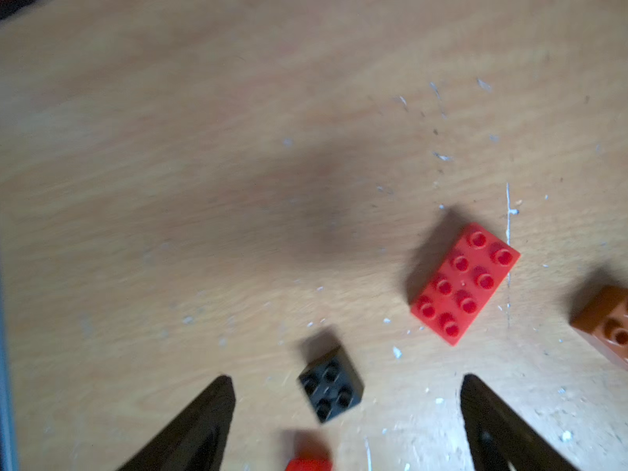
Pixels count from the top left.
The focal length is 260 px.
With the gripper at the image centre, which of its sides is less likely to bump the orange-brown brick at (623, 324), left or right? Format: JSON
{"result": "left"}
If the long red studded plastic brick at (479, 262) were nudged slightly to the right from the camera's view, would the long red studded plastic brick at (479, 262) and the orange-brown brick at (623, 324) end up closer together or further apart? Format: JSON
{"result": "closer together"}
